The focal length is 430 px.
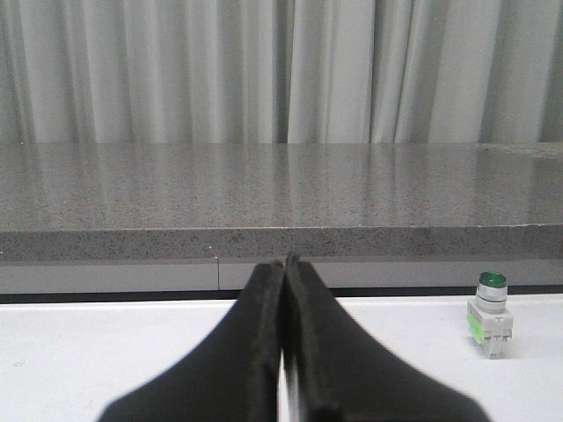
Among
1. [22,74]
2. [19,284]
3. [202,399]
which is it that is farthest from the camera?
[22,74]

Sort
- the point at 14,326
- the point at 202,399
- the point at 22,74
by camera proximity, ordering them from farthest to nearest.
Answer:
the point at 22,74 > the point at 14,326 > the point at 202,399

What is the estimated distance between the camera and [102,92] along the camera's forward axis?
3.512 ft

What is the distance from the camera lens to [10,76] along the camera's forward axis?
1.07 m

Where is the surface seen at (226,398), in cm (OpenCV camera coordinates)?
(-0.8, 2.9, 6.1)

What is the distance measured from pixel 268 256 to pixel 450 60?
84.1 cm

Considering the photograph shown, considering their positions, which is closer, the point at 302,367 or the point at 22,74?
the point at 302,367

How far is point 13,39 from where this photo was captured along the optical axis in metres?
1.04

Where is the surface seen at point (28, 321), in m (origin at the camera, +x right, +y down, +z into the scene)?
(-0.290, 0.149, 0.497)

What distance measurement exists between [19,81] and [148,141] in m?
0.33

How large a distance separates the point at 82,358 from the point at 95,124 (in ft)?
2.56

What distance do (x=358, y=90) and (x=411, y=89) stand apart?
0.13 metres

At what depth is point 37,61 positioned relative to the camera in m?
1.04

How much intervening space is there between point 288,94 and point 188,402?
1.06m

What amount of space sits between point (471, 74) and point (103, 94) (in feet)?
3.03

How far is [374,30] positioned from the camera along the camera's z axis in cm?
104.4

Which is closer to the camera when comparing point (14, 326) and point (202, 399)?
point (202, 399)

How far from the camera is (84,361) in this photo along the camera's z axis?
0.43 metres

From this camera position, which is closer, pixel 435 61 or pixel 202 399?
pixel 202 399

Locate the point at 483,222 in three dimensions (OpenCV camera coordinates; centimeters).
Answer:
(24.4, 3.8, 52.6)

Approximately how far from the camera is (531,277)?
0.55 m

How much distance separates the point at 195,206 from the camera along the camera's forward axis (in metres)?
0.60

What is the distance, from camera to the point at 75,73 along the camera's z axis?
1.08m
